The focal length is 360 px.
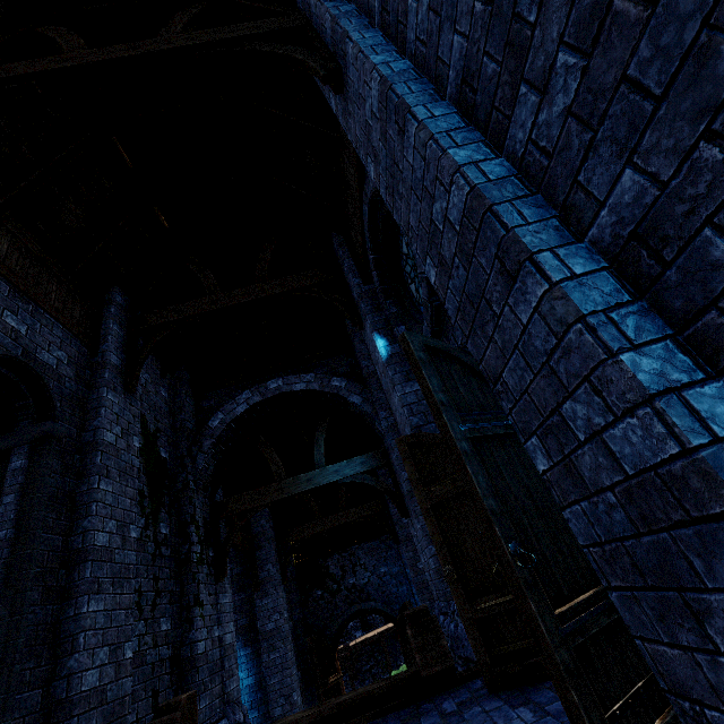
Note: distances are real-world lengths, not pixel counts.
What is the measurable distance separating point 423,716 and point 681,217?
4572 mm

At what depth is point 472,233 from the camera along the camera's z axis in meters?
1.99

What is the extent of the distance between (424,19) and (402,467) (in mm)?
7117

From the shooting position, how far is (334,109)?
4312 mm

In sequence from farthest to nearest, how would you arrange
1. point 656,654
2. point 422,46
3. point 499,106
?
point 422,46, point 499,106, point 656,654

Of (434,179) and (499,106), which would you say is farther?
(434,179)

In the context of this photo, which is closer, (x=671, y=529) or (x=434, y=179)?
(x=671, y=529)

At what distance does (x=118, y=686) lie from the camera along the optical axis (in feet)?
14.5

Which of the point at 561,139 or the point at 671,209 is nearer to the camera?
the point at 671,209

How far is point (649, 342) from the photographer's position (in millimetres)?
1325

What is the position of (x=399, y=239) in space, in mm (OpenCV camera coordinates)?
(552, -1787, 5270)

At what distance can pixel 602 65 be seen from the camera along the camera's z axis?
52.1 inches

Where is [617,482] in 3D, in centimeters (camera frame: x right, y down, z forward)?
(101, 48, 144)

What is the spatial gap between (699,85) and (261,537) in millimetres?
14739

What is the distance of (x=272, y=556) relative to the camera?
12750 millimetres

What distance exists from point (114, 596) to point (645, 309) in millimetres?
6421

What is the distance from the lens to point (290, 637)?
39.2ft

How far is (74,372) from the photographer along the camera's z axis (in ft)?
18.6

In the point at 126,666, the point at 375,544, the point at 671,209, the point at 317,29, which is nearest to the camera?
the point at 671,209

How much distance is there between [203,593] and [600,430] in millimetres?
8163

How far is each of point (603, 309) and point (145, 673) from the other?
7.46 meters

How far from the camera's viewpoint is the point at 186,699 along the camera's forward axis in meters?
4.18

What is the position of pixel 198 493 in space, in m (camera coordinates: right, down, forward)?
(-3.68, 2.97, 8.16)
